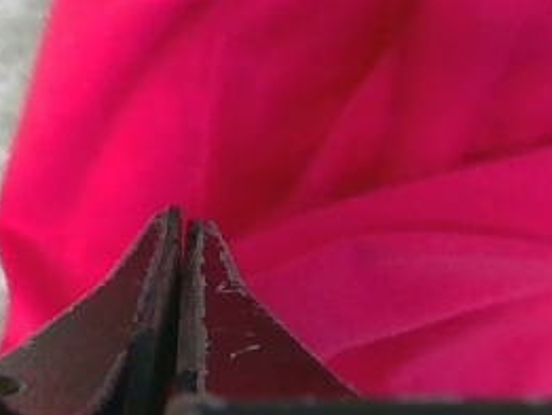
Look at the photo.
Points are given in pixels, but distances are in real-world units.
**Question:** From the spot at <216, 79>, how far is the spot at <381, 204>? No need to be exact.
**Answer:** Somewhere around 5 centimeters.

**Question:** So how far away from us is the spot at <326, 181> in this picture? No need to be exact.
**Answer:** About 21 centimeters from the camera.

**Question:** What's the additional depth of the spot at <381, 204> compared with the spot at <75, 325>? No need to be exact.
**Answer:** 10 centimeters behind.

